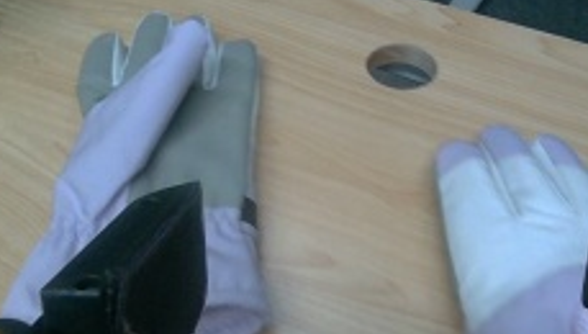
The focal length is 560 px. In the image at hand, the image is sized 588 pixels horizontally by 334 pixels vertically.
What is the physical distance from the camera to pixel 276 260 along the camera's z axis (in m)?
0.29

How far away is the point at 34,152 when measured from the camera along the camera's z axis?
13.86 inches

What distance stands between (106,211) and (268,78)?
6.18 inches

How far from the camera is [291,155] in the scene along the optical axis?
339 mm

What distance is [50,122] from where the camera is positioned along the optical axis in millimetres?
369

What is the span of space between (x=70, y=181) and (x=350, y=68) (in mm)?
199

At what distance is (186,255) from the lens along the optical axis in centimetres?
8.6

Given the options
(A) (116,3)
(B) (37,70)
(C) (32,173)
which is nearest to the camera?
(C) (32,173)

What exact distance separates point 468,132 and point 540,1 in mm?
1311

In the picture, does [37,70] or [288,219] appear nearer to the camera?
[288,219]

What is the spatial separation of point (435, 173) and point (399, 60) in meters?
0.12

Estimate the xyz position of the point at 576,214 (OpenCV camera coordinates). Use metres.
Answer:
(0.133, 0.022, 0.252)

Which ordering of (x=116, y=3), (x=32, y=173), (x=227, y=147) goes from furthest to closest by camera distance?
(x=116, y=3) > (x=32, y=173) > (x=227, y=147)

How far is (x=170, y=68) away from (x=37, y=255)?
0.12 m

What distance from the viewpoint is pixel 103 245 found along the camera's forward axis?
75 mm

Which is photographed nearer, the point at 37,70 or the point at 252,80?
the point at 252,80

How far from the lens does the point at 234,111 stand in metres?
0.34

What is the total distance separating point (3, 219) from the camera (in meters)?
0.32

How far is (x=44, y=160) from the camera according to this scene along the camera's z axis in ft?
1.14

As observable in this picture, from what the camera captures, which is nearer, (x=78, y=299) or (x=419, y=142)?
(x=78, y=299)

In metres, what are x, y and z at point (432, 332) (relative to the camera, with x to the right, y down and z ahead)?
(0.067, 0.079, 0.260)

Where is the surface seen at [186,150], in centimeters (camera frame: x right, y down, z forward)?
(-5.8, -0.9, 31.2)

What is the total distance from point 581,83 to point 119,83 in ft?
1.00
